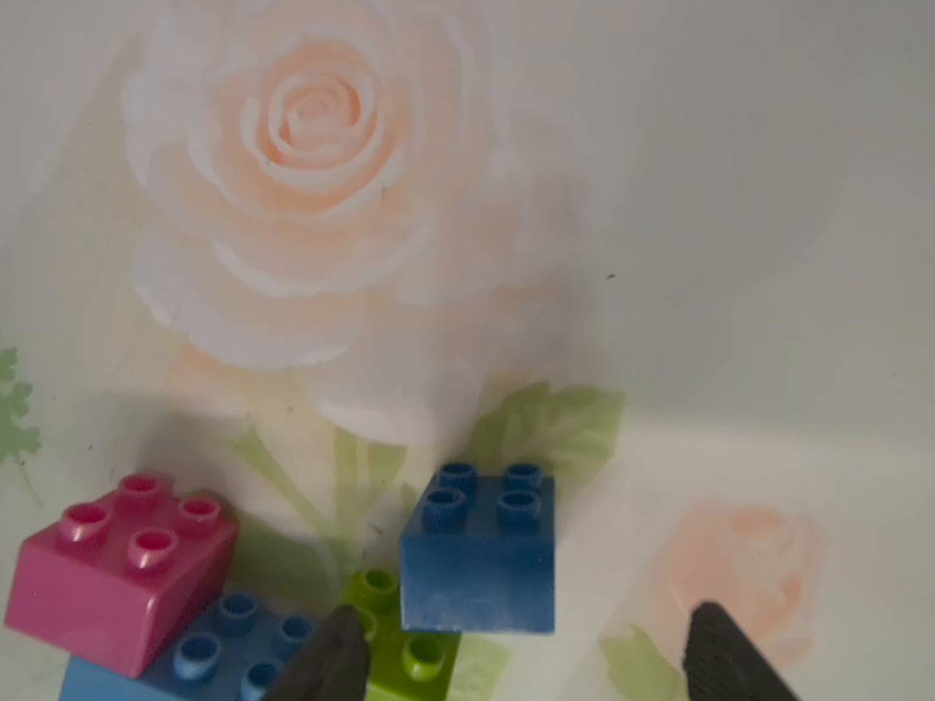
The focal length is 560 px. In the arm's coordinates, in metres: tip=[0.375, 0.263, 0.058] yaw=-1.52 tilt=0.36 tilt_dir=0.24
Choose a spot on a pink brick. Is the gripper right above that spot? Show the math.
Pink brick: pixel (119, 575)
Spot straight below the gripper: (535, 559)
Gap right in the picture ~ -0.098 m
Gap up in the picture ~ -0.014 m
Picture right, in the arm's axes = (cos(yaw), sin(yaw)) = (cos(-1.52), sin(-1.52)) = (0.051, -0.999)
Picture up, in the arm's axes = (-sin(yaw), cos(yaw)) = (0.999, 0.051)
Move = gap right * picture right + gap up * picture up = -0.098 * (0.051, -0.999) + (-0.014) * (0.999, 0.051) = (-0.019, 0.097) m
Target = tip + move = (0.375, 0.263) + (-0.019, 0.097) = (0.356, 0.360) m
Distance to move = sqrt((-0.019)**2 + 0.097**2) = 0.099 m
Lined up (within 0.02 m)? 0.099 >= 0.02, so no
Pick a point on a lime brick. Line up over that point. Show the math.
Lime brick: pixel (407, 684)
Spot straight below the gripper: (535, 559)
Gap right in the picture ~ -0.030 m
Gap up in the picture ~ -0.036 m
Picture right, in the arm's axes = (cos(yaw), sin(yaw)) = (cos(-1.52), sin(-1.52)) = (0.051, -0.999)
Picture up, in the arm's axes = (-sin(yaw), cos(yaw)) = (0.999, 0.051)
Move = gap right * picture right + gap up * picture up = -0.030 * (0.051, -0.999) + (-0.036) * (0.999, 0.051) = (-0.037, 0.028) m
Target = tip + move = (0.375, 0.263) + (-0.037, 0.028) = (0.338, 0.291) m
Distance to move = sqrt((-0.037)**2 + 0.028**2) = 0.046 m
Lined up before the move (within 0.02 m)? 0.046 >= 0.02, so no
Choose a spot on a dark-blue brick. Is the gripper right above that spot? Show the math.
Dark-blue brick: pixel (475, 563)
Spot straight below the gripper: (535, 559)
Gap right in the picture ~ -0.012 m
Gap up in the picture ~ -0.001 m
Picture right, in the arm's axes = (cos(yaw), sin(yaw)) = (cos(-1.52), sin(-1.52)) = (0.051, -0.999)
Picture up, in the arm's axes = (-sin(yaw), cos(yaw)) = (0.999, 0.051)
Move = gap right * picture right + gap up * picture up = -0.012 * (0.051, -0.999) + (-0.001) * (0.999, 0.051) = (-0.002, 0.012) m
Target = tip + move = (0.375, 0.263) + (-0.002, 0.012) = (0.373, 0.275) m
Distance to move = sqrt((-0.002)**2 + 0.012**2) = 0.012 m
Lined up (within 0.02 m)? 0.012 < 0.02, so yes
